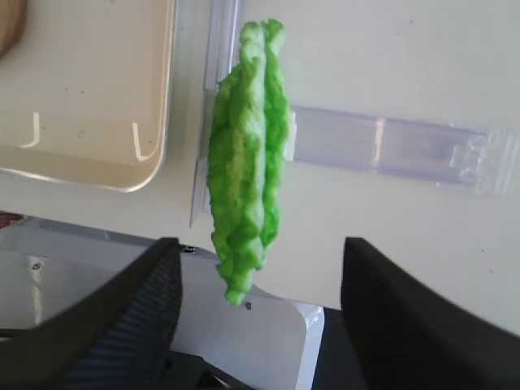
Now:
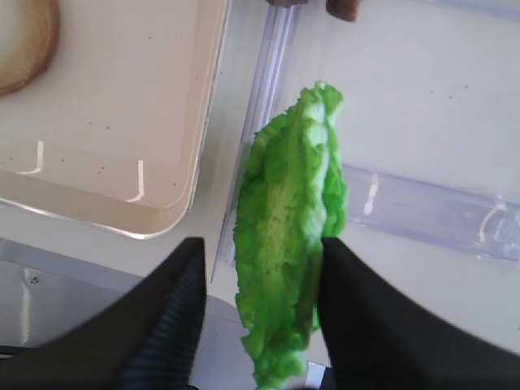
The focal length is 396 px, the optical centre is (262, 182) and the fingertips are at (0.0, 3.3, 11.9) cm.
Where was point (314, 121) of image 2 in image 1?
[252, 40]
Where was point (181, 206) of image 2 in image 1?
[157, 158]
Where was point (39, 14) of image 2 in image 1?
out of view
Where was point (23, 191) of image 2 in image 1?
[25, 162]
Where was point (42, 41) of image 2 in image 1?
[11, 10]
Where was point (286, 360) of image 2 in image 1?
[243, 253]
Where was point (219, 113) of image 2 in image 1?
[183, 66]
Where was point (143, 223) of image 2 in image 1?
[126, 178]
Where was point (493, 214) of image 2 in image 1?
[447, 142]
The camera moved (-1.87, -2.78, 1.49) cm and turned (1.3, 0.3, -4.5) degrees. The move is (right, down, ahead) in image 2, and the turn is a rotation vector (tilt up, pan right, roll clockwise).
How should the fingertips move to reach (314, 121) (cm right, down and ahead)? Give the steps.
In image 1: (252, 40)
Lens distortion: small
Without the rotation = (252, 40) rotated by (-1.3, -0.3, 4.5) degrees = (261, 50)
Shift in y = 50 - 121 = -71 px
Pixels from centre = 50 - 182 = -132 px
Depth = (focal length · move down - pixels from centre · move ahead) / shift = (396 · (-2.78) - (-132) · 1.49) / (-71) = (-1100.88 - (-196.68)) / (-71) = -904.2 / (-71) = 12.7 cm
Right of the camera = (x - centre x) · depth / focal length = (314 - 262) · 12.7 / 396 = 1.7 cm
Down from the camera = (y - centre y) · depth / focal length = (121 - 182) · 12.7 / 396 = -2.0 cm
From the fingertips = (right, down, depth) - fingertips = (1.7, -2.0, 12.7) - (0.0, 3.3, 11.9) = (1.7, -5.3, 0.8) cm
Between the fingers? no
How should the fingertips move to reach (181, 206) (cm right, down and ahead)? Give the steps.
In image 1: (157, 158)
Lens distortion: small
Without the rotation = (157, 158) rotated by (-1.3, -0.3, 4.5) degrees = (157, 159)
Shift in y = 159 - 206 = -47 px
Pixels from centre = 159 - 182 = -23 px
Depth = (focal length · move down - pixels from centre · move ahead) / shift = (396 · (-2.78) - (-23) · 1.49) / (-47) = (-1100.88 - (-34.27)) / (-47) = -1066.61 / (-47) = 22.7 cm
Right of the camera = (x - centre x) · depth / focal length = (181 - 262) · 22.7 / 396 = -4.6 cm
Down from the camera = (y - centre y) · depth / focal length = (206 - 182) · 22.7 / 396 = 1.4 cm
From the fingertips = (right, down, depth) - fingertips = (-4.6, 1.4, 22.7) - (0.0, 3.3, 11.9) = (-4.6, -1.9, 10.8) cm
Between the fingers? no
